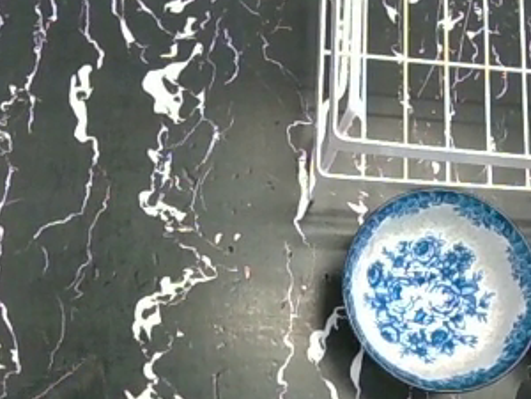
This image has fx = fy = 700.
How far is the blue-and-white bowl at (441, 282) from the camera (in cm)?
40.7
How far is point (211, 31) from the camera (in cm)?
46.5
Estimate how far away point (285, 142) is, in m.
0.46
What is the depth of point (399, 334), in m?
0.43
